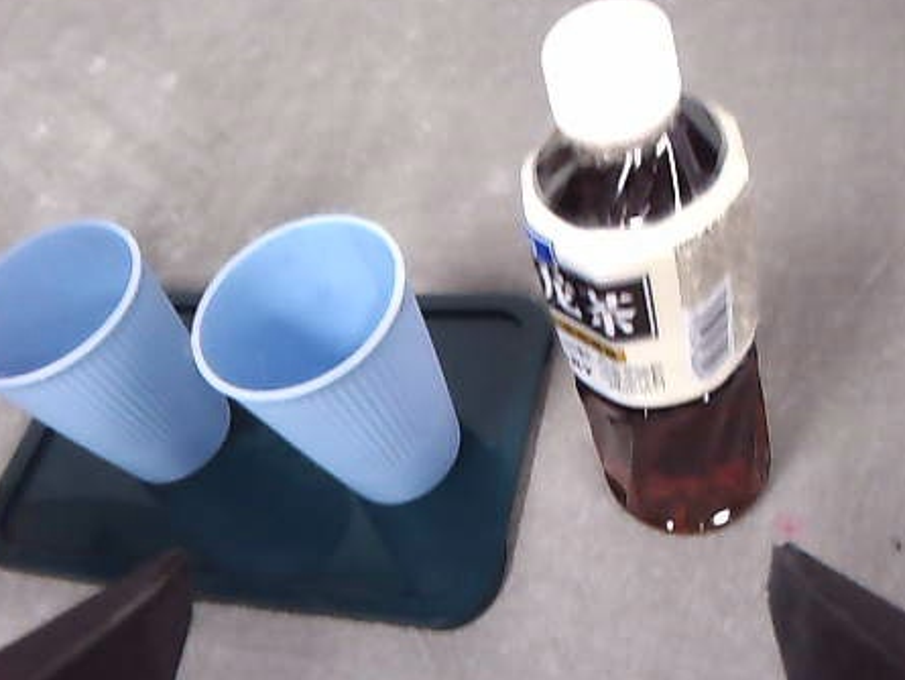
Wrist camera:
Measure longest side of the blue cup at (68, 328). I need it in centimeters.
Around 11.6 centimeters
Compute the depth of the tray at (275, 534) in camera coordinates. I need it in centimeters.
Around 40.2 centimeters
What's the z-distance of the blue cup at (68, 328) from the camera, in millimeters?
Around 403 millimeters
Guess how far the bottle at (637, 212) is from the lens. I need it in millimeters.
Around 224 millimeters
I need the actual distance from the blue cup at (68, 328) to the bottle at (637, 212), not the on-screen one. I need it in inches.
Around 11.1 inches
